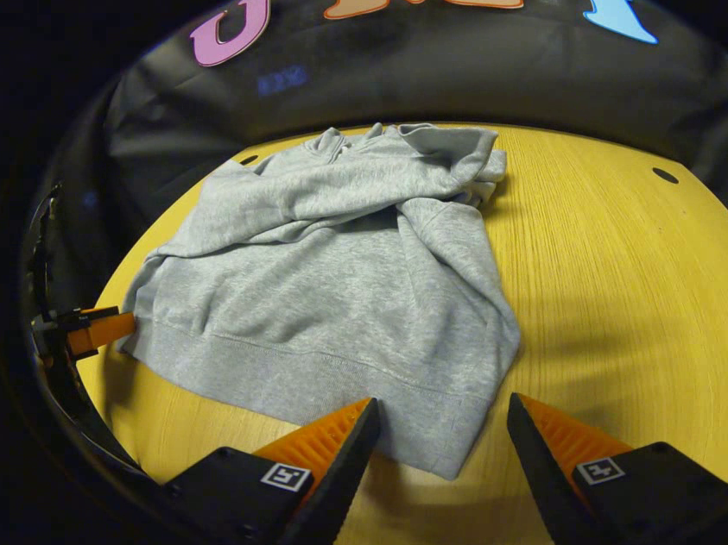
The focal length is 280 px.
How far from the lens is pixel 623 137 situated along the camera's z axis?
316 mm

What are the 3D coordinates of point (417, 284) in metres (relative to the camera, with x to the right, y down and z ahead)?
(0.037, 0.009, 0.189)

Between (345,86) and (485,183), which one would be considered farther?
(345,86)

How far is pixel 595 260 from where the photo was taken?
17.2 cm

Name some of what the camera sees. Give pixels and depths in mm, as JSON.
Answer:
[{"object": "table", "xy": [661, 316], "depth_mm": 116}, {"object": "sweatshirt", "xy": [334, 291], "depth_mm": 206}]

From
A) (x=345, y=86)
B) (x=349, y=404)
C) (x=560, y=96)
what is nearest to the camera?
(x=349, y=404)

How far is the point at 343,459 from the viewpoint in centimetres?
8.5

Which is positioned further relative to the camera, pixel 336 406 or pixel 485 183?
pixel 485 183

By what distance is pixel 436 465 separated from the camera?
0.111m

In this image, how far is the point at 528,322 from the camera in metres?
0.155

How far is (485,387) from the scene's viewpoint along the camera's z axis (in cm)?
13.0

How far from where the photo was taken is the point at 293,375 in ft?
0.539

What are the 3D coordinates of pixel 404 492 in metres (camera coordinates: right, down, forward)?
(0.010, 0.134, 0.104)

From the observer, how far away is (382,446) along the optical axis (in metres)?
0.127

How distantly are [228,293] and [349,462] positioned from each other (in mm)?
192

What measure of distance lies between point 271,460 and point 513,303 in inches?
6.97

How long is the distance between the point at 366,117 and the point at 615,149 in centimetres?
51.8

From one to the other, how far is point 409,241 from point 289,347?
12.6 centimetres
